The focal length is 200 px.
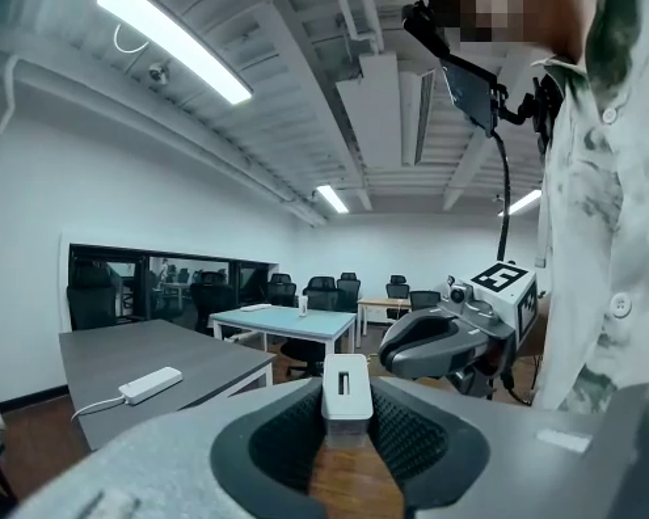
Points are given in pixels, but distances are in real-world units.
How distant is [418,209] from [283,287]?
299.8 centimetres

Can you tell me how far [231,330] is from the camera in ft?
7.055

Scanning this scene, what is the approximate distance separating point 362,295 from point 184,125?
3.693 meters

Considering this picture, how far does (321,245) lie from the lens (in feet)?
14.103

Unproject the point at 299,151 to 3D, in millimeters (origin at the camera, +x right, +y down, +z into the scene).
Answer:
(-349, -1481, 2573)

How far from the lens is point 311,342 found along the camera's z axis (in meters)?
1.677

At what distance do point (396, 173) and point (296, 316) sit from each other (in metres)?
2.677

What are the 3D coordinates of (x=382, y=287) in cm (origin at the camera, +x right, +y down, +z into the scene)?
(113.5, 54.5, 375.0)

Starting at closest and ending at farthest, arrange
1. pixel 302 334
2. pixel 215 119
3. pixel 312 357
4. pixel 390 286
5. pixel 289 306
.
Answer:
pixel 302 334 < pixel 312 357 < pixel 215 119 < pixel 289 306 < pixel 390 286

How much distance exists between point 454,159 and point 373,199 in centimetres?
190.5

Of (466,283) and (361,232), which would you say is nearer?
(466,283)

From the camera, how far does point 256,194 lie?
3326mm

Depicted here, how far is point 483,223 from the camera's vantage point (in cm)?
323.5

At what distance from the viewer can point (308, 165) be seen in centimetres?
294.2

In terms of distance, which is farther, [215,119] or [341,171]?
[341,171]

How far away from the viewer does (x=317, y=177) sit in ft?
10.878

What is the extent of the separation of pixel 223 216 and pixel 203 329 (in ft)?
5.176

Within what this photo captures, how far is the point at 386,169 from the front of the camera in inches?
113.82

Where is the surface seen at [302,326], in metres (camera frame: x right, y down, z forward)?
(-0.164, 0.479, 1.352)

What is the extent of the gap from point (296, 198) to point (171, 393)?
317.0 centimetres

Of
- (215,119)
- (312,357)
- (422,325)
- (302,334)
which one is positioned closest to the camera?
(422,325)

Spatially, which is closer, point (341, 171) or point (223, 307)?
point (223, 307)

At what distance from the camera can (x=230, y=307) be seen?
207.7 cm
